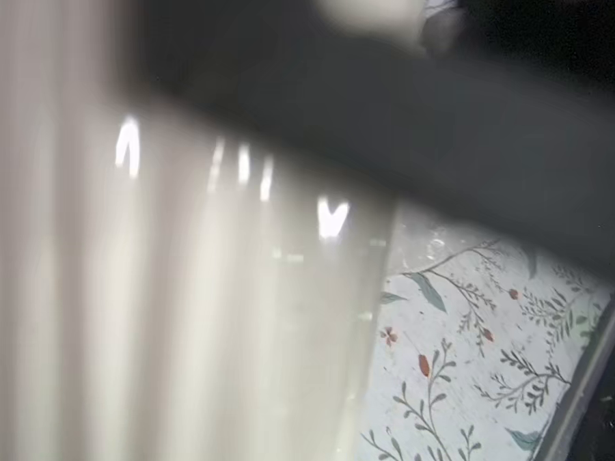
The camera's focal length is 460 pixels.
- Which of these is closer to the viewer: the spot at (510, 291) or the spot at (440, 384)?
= spot at (440, 384)
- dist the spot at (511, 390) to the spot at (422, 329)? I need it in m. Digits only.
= 0.070
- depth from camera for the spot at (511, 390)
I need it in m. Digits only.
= 0.323
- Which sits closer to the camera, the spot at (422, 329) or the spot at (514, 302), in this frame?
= spot at (422, 329)
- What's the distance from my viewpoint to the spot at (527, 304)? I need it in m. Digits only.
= 0.361
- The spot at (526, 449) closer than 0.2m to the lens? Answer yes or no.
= no
